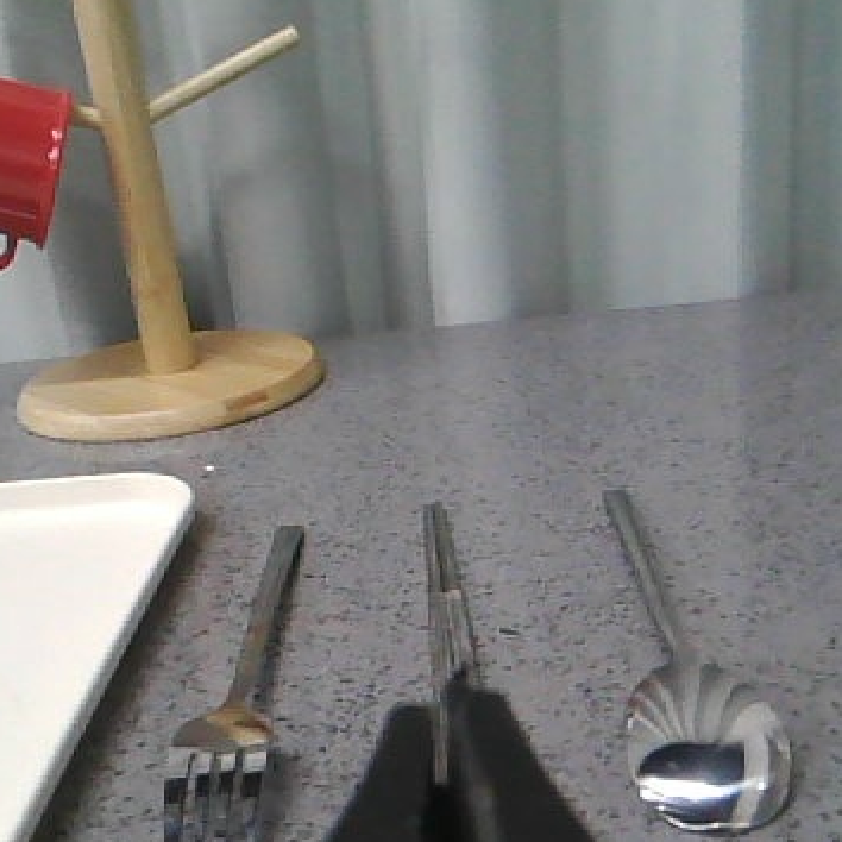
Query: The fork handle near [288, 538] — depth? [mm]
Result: Close to 411 millimetres.
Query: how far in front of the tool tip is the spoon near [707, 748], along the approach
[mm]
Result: 129 millimetres in the pointing direction.
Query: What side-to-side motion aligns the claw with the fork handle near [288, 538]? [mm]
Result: Just about 54 millimetres to the left.
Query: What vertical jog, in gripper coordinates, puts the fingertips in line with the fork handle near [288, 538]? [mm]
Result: It's 98 millimetres down in the gripper's frame.
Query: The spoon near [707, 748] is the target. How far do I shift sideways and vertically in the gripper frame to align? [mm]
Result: Shift 59 millimetres to the right and 82 millimetres down.
